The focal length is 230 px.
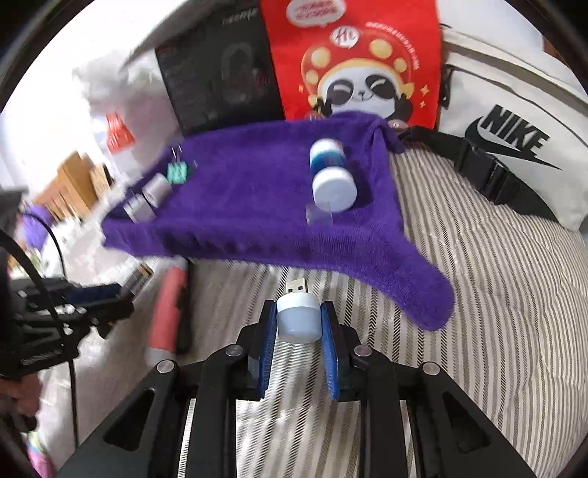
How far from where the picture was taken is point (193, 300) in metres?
0.16

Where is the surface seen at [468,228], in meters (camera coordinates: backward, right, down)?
(-0.163, 0.154, -0.019)

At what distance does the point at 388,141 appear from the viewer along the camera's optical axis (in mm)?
241

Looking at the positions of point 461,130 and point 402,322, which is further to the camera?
point 461,130

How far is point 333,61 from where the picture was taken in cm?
21.5

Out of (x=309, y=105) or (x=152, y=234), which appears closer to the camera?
(x=152, y=234)

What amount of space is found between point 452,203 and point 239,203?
21.8 centimetres

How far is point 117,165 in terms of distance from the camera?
1.124 feet

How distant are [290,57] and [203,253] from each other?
0.899ft

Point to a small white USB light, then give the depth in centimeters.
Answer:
[298, 316], 10.4 centimeters

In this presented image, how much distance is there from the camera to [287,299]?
4.31 inches

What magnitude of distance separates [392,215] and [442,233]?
0.07 m

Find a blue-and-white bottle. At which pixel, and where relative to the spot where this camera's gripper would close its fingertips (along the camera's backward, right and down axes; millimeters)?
[331, 177], offset (-38, 24, -93)

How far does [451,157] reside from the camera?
0.769 feet

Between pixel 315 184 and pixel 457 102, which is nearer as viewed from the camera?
pixel 315 184

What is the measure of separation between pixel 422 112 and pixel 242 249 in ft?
0.97

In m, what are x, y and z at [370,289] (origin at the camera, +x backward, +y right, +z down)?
(-0.143, 0.048, 0.026)

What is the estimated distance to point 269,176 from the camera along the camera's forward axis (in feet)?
0.81

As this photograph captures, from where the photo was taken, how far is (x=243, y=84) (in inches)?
10.75
